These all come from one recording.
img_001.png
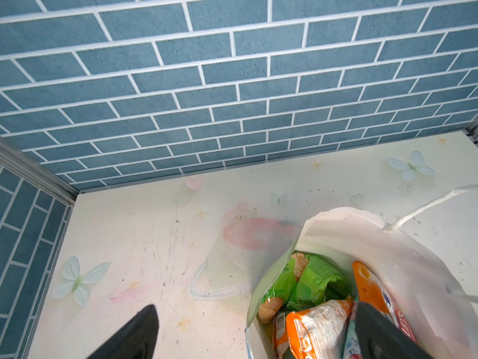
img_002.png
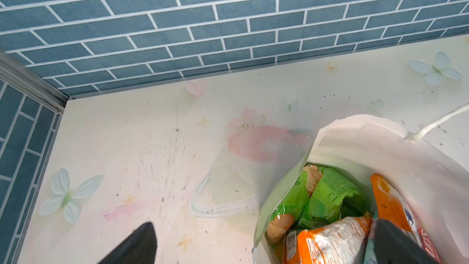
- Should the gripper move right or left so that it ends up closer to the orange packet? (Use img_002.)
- right
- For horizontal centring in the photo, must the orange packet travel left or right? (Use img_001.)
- left
